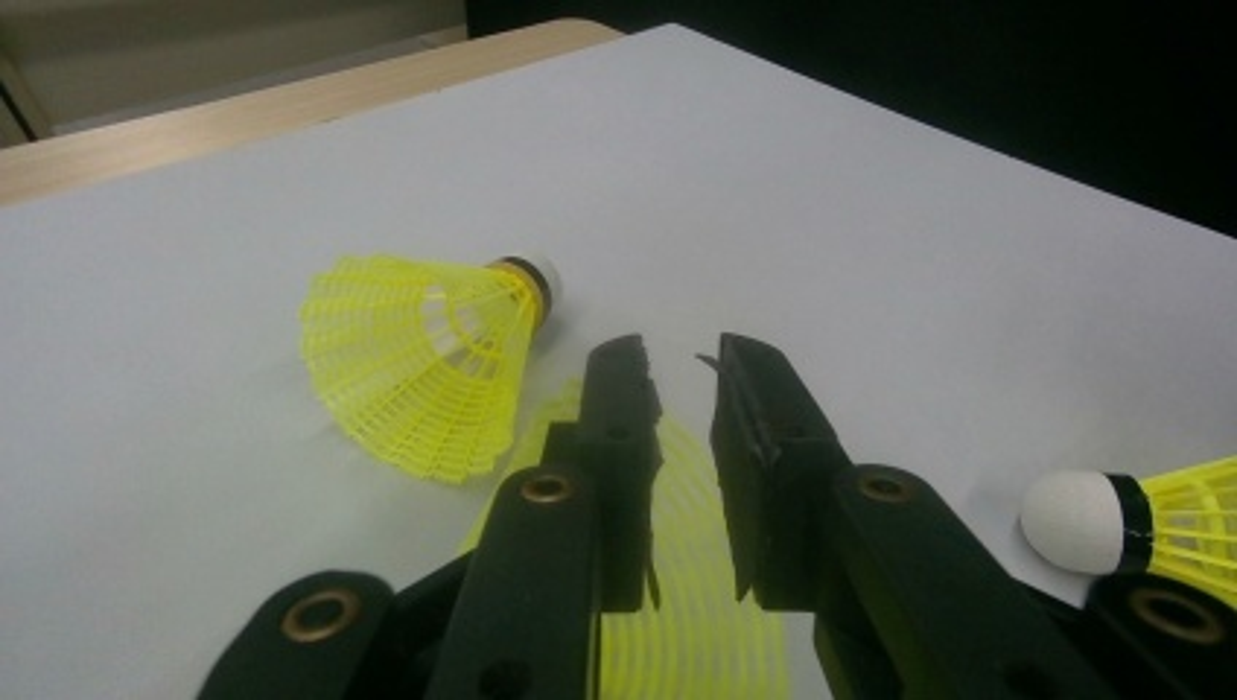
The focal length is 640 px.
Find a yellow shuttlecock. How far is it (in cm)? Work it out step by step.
Position in the image: (418, 363)
Edges: (310, 370), (523, 370)
Size in the image = 523 - 310 = 213 px
Actual size ≈ 5.8 cm
Depth = focal length × actual size / size in the image = 640 × 5.8 / 213 = 17.4 cm
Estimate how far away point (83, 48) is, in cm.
103.7
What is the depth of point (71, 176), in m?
0.296
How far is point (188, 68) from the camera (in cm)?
115.7
